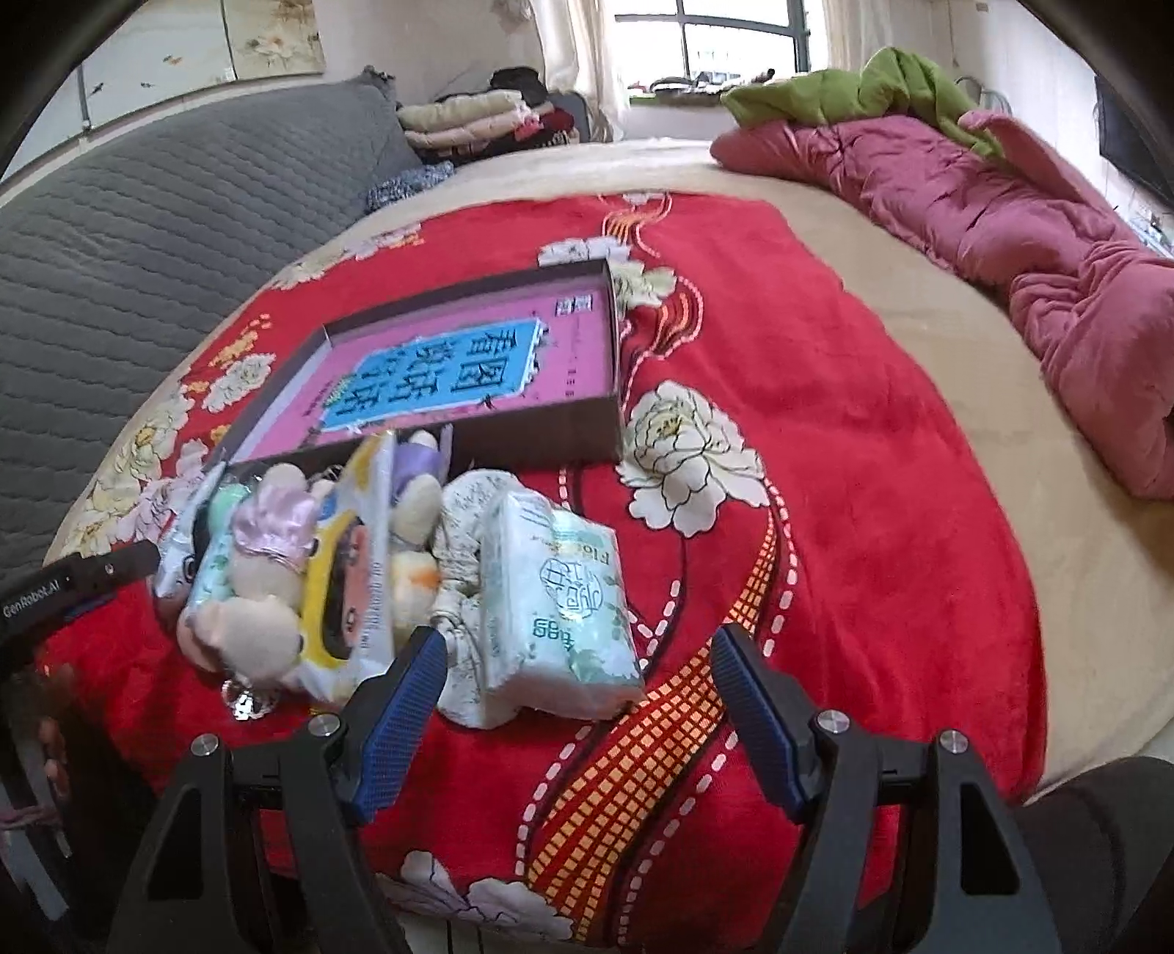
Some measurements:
> gripper aperture needed for the pale green tissue pack near (556, 637)?
~50 mm.
> Which one is closer to the lens, the pale green tissue pack near (556, 637) or the red bedspread near (797, 488), in this image?
The pale green tissue pack.
